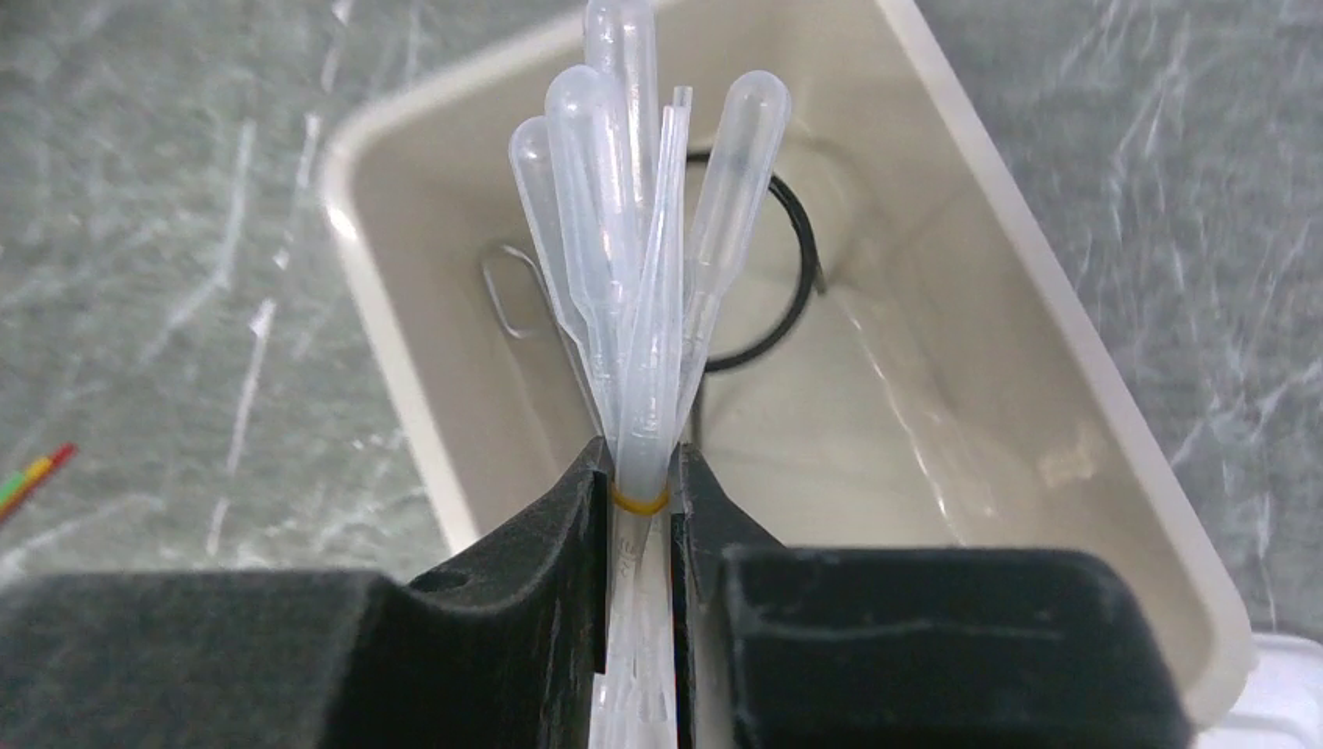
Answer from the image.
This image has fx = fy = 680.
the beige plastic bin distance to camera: 12.2 in
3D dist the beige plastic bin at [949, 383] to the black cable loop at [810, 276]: 3.6 in
